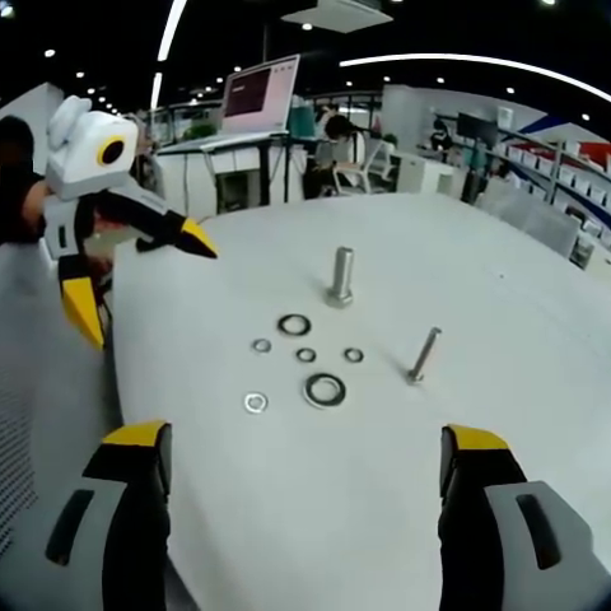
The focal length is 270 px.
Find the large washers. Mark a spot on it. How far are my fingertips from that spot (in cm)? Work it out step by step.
Where the fingertips would meet: at (302, 434), depth ≈ 12.5 cm
Large washers: at (295, 325), depth ≈ 28.0 cm
Ahead = object depth - fingertip depth = 28.0 - 12.5 = 15.5 cm
Right of the fingertips ≈ -0.2 cm
Down from the fingertips ≈ -4.6 cm
Straight-line distance = √(ahead² + right² + down²) = √(15.5² + (-0.2)² + (-4.6)²) = 16.2 cm
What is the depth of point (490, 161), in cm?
259.6
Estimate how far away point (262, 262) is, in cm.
38.3
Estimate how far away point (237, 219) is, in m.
0.535
